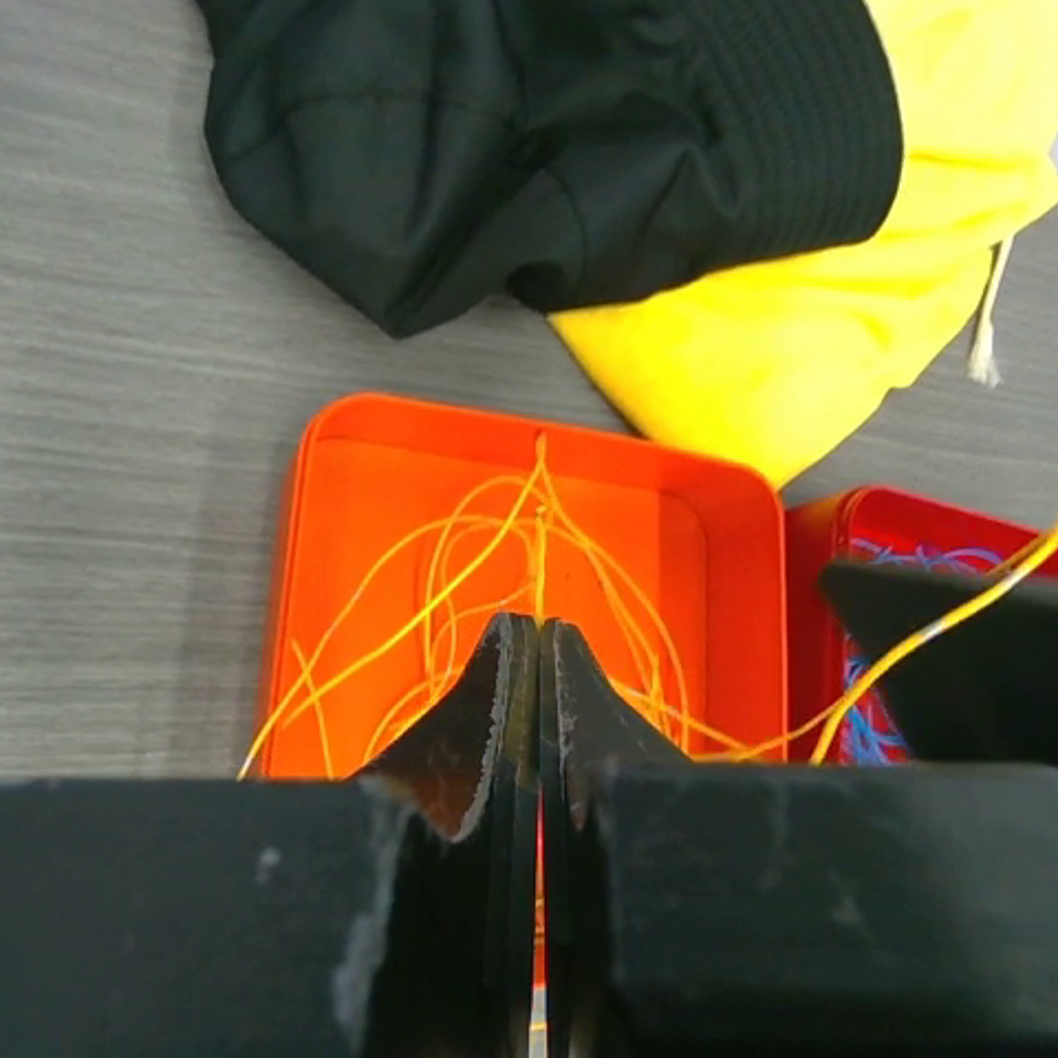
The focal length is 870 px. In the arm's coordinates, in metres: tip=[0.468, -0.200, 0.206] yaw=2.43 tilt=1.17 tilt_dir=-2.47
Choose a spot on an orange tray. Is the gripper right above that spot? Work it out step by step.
Orange tray: pixel (384, 463)
Going straight down, the gripper lands at: (338, 700)
Error right in the picture ~ 0.013 m
Error up in the picture ~ 0.089 m
Picture right, in the arm's axes = (cos(yaw), sin(yaw)) = (cos(2.43), sin(2.43)) = (-0.757, 0.653)
Picture up, in the arm's axes = (-sin(yaw), cos(yaw)) = (-0.653, -0.757)
Move = error right * picture right + error up * picture up = 0.013 * (-0.757, 0.653) + 0.089 * (-0.653, -0.757) = (-0.068, -0.059) m
Goal = tip + move = (0.468, -0.200) + (-0.068, -0.059) = (0.400, -0.259) m
Distance to move = sqrt((-0.068)**2 + (-0.059)**2) = 0.090 m
Lined up (within 0.02 m)? 0.090 >= 0.02, so no
